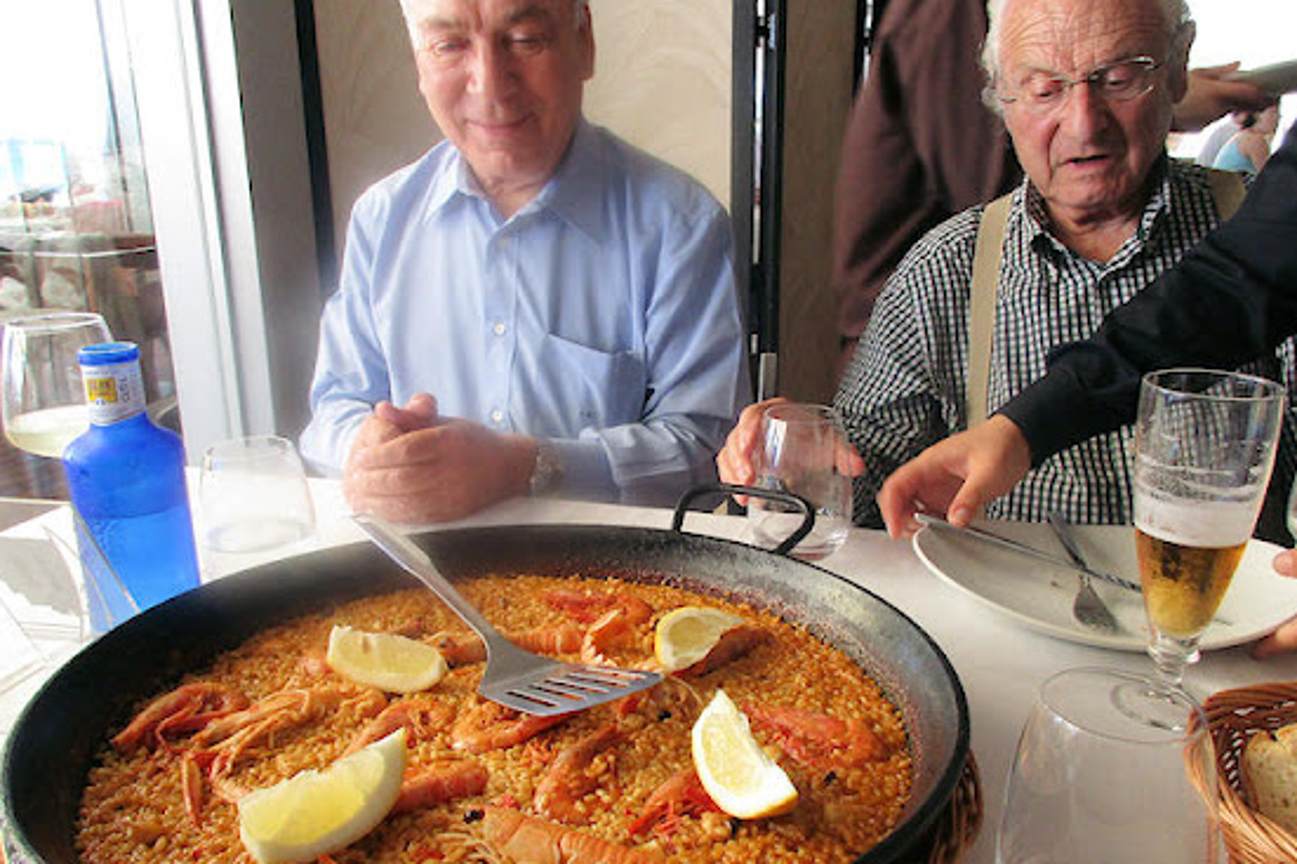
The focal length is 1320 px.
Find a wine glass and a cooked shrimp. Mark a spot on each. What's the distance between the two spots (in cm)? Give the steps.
Wine glass: pixel (1196, 497), depth ≈ 72.3 cm
Cooked shrimp: pixel (575, 853), depth ≈ 67.8 cm
Offset in the image plane ≈ 38.4 cm
Depth offset = 72.3 − 67.8 = 4.5 cm
Distance = √(offset in the image plane² + depth offset²) = √(38.4² + 4.5²) = 38.7 cm
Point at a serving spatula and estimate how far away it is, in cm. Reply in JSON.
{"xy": [509, 658], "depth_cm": 83.9}
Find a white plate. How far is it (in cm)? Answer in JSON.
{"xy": [1114, 556], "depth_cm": 101.4}
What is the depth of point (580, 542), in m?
1.011
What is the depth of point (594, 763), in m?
0.756
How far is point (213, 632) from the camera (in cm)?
88.4
